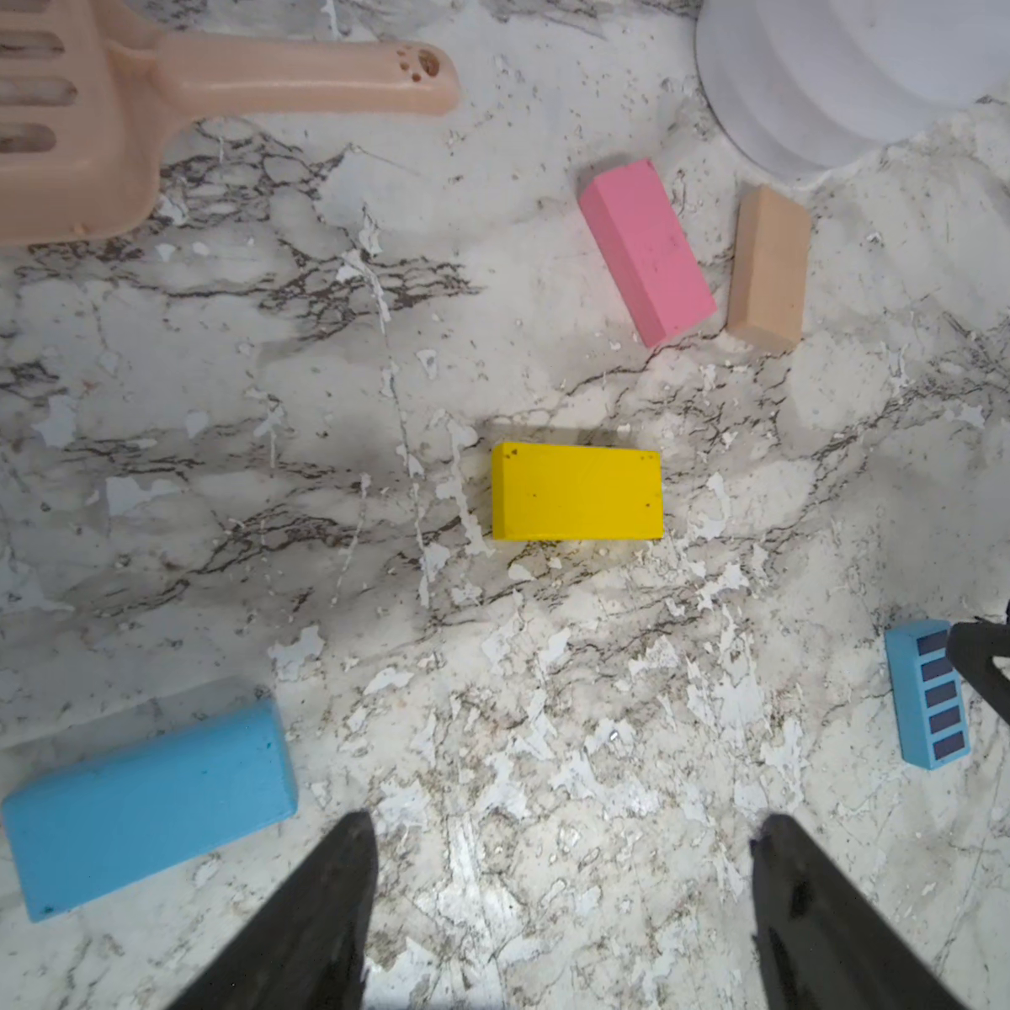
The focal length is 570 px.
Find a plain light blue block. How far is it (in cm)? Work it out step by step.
Position in the image: (141, 808)
Edges: (128, 748), (172, 866)
Span in the image = sqrt((172 - 128)^2 + (866 - 748)^2) = 126 px
Actual span ≈ 3.0 cm
Depth = focal length * actual span / span in the image = 570 * 3.0 / 126 = 13.6 cm
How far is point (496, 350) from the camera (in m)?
0.203
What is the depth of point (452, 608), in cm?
18.9
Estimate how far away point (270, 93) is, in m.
0.176
